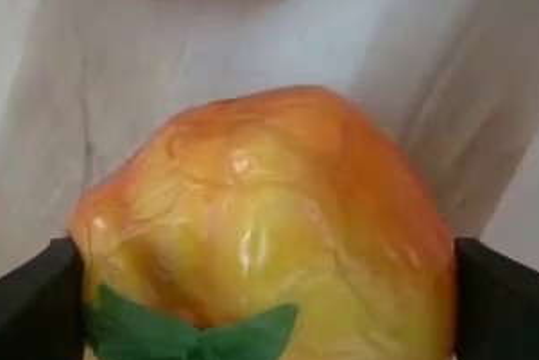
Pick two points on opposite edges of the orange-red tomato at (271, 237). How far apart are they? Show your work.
Real span ≈ 6.3 cm
Edges: (141, 151), (451, 356)
Apparent span = √((451 - 141)² + (356 - 151)²) = 372 px
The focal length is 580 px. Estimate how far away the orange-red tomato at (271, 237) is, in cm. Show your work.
Distance from the camera = focal length × real span / apparent span = 580 × 6.3 / 372 = 9.8 cm
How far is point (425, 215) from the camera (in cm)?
10.1
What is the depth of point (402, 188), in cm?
10.0
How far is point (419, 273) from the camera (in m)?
0.09
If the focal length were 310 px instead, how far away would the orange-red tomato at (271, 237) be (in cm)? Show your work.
Distance from the camera = focal length × real span / apparent span = 310 × 6.3 / 372 = 5.2 cm
